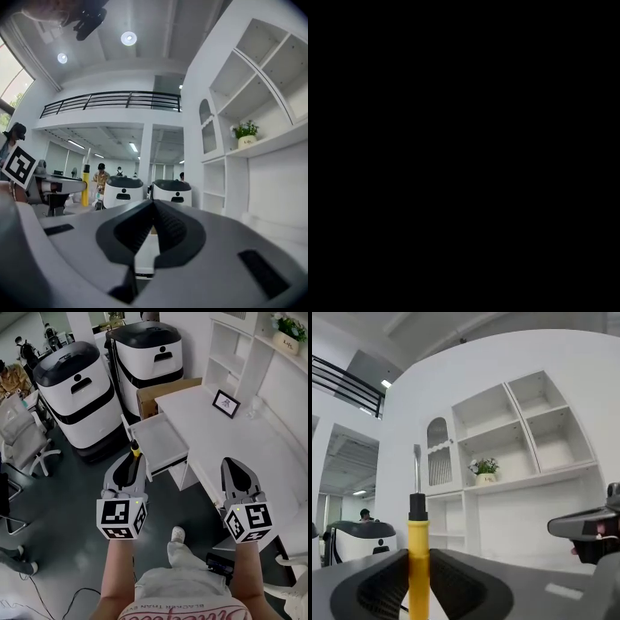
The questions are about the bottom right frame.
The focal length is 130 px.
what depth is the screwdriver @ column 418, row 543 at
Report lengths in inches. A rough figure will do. About 4 inches.
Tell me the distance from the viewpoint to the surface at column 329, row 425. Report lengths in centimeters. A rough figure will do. About 116 centimeters.
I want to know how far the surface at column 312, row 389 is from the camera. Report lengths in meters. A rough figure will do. About 0.96 meters.
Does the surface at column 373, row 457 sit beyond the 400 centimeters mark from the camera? No.
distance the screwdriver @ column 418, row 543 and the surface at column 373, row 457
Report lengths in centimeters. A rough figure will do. About 345 centimeters.
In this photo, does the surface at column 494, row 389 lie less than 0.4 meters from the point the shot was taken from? No.
